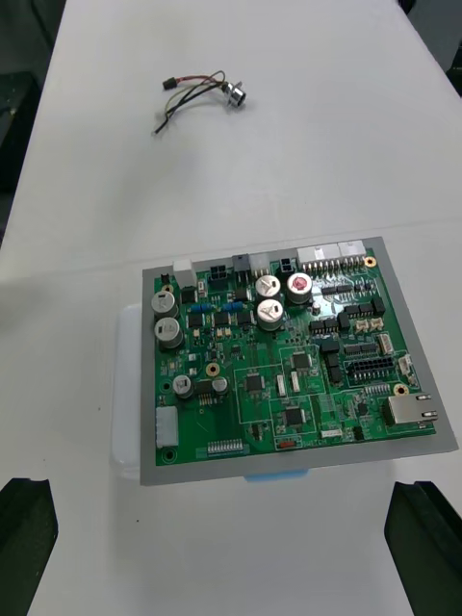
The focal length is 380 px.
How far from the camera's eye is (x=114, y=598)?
31.9 centimetres

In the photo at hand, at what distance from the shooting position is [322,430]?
9.06 inches

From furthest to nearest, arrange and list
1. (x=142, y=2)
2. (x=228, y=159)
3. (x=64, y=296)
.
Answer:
(x=142, y=2) > (x=228, y=159) > (x=64, y=296)

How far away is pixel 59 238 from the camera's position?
530 millimetres

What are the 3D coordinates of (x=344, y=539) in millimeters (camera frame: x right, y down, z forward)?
(101, 198, 321)

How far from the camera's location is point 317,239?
476 millimetres

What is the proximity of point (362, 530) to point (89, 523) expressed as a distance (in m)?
0.245

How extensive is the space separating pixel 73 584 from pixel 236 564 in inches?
5.61

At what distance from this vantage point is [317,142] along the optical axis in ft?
1.853

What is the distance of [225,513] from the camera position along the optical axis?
0.341 metres

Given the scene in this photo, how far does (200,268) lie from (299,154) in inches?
13.75

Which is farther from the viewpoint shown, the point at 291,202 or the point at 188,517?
the point at 291,202

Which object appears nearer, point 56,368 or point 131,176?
point 56,368

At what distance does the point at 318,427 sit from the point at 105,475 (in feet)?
0.777

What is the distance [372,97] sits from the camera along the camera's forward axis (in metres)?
0.602

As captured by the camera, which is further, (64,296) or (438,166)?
(438,166)

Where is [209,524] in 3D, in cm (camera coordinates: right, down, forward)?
(-1.5, 19.4, 33.9)

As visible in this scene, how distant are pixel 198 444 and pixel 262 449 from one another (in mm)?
40

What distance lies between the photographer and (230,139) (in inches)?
23.34

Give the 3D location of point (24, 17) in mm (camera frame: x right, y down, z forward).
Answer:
(-1372, -1990, 2558)

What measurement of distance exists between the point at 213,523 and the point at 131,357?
0.560 ft

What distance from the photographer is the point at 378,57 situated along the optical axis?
0.655 m

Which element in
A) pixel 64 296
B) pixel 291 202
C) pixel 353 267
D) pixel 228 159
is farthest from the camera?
pixel 228 159
